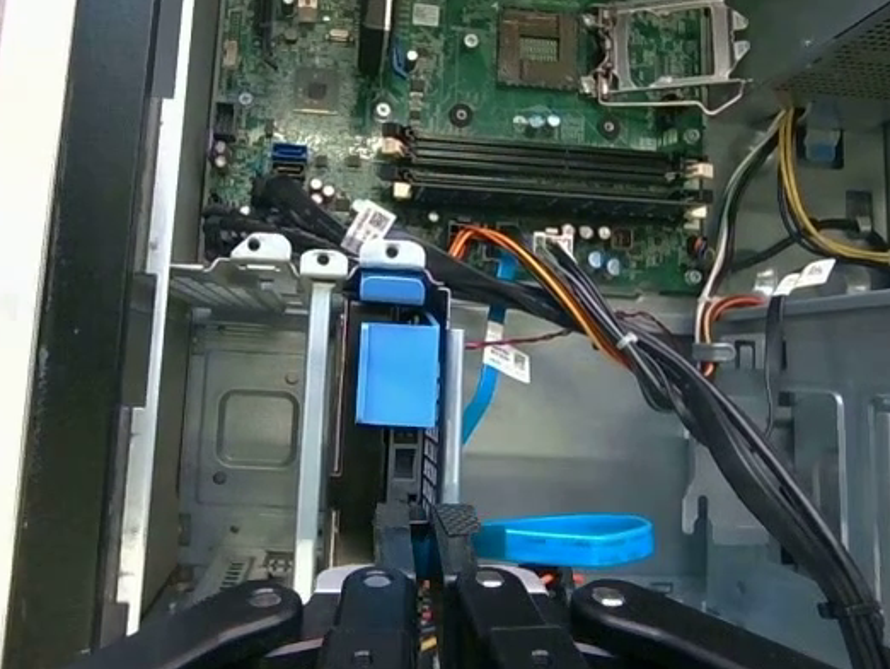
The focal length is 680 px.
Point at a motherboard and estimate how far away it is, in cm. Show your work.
Pixel: (418, 45)
Edges: (221, 44), (690, 80)
Span in the image = √((690 − 221)² + (80 − 44)²) = 470 px
Physical span ≈ 22.8 cm
Distance = focal length × physical span ÷ span in the image = 680 × 22.8 ÷ 470 = 33.0 cm
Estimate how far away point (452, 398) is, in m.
0.185
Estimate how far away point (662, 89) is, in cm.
33.4
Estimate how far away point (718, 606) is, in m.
0.309
